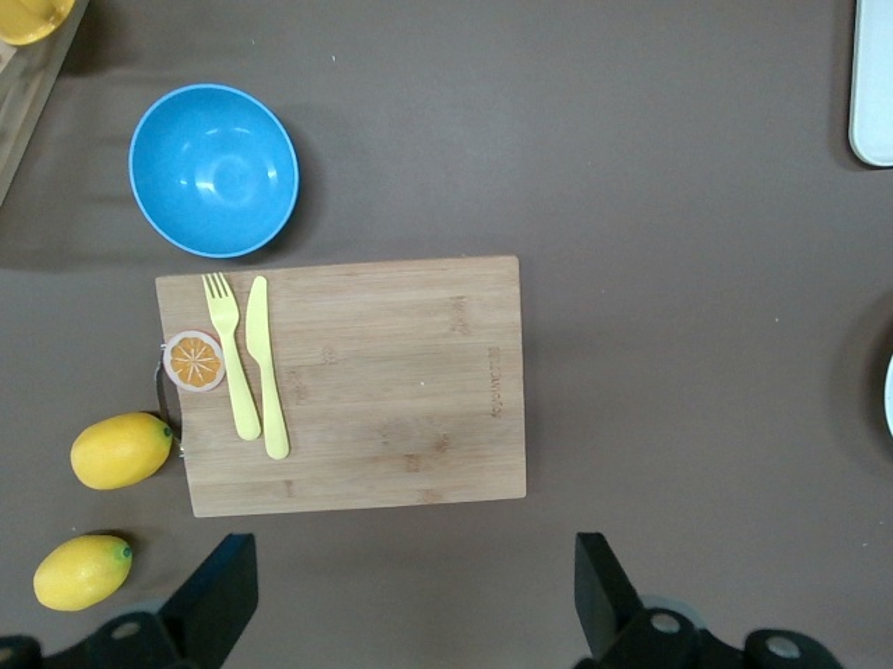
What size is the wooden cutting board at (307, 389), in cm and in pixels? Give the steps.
Physical size ~ 32.4 cm
Endpoints: (178, 397), (522, 376)
Apparent size = sqrt((522 - 178)**2 + (397 - 376)**2) = 345 px
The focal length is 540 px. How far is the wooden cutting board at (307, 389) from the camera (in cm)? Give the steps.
Distance from the camera = focal length * physical size / apparent size = 540 * 32.4 / 345 = 50.7 cm
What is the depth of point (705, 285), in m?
0.51
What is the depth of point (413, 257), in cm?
49.9
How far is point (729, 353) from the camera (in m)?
0.53
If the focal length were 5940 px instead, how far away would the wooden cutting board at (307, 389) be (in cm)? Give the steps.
Distance from the camera = focal length * physical size / apparent size = 5940 * 32.4 / 345 = 557.8 cm
